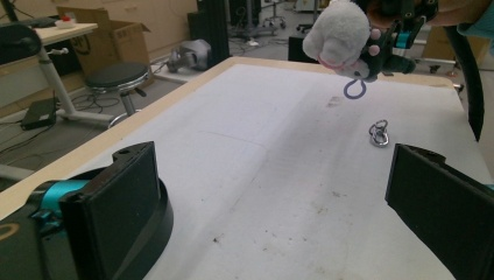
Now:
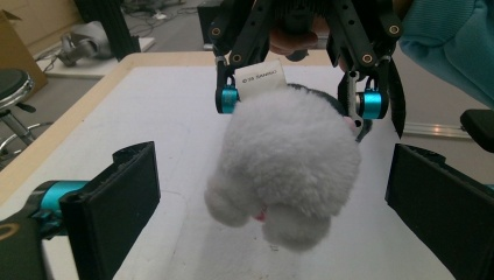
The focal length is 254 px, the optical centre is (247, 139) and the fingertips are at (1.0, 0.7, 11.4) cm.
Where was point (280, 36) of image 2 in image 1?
[376, 18]
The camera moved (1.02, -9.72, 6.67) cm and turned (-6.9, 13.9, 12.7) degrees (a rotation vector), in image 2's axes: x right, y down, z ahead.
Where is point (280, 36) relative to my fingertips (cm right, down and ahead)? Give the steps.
In image 1: (376, 18)
Lens distortion: small
With the camera's turn undone = (376, 18) rotated by (6.9, -13.9, -12.7) degrees = (281, -30)
Disparity in y = -30 - 36 = -66 px
Pixels from centre = -30 - 139 = -169 px
Depth = (focal length * move down - pixels from centre * move ahead) / disparity = (254 * (-9.72) - (-169) * 6.67) / (-66) = (-2468.88 - (-1127.23)) / (-66) = -1341.65 / (-66) = 20.3 cm
Right of the camera = (x - centre x) * depth / focal length = (280 - 247) * 20.3 / 254 = 2.6 cm
Down from the camera = (y - centre y) * depth / focal length = (36 - 139) * 20.3 / 254 = -8.2 cm
Offset = (right, down, depth) - fingertips = (2.6, -8.2, 20.3) - (1.0, 0.7, 11.4) = (1.6, -8.9, 8.9) cm
Would closing now pinch that exact spot? no
